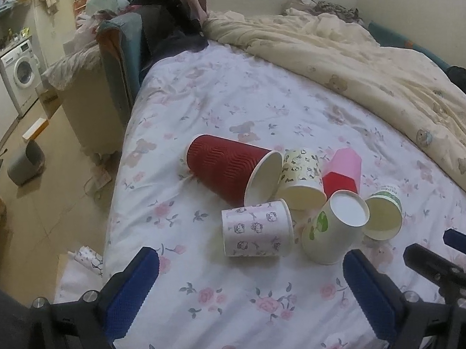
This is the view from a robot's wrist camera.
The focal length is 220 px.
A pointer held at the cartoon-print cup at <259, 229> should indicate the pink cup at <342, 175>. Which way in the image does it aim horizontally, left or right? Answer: right
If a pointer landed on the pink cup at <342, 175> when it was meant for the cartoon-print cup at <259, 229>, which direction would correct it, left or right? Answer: left
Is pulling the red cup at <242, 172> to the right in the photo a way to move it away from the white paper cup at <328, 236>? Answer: no
